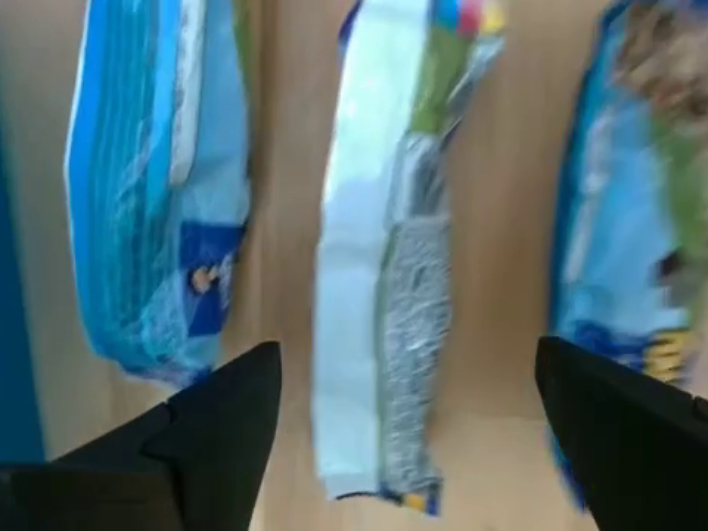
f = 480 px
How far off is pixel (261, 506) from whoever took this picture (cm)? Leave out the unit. 15.6
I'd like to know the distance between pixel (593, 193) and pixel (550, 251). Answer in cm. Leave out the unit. 2.6
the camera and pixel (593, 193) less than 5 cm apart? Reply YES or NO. NO
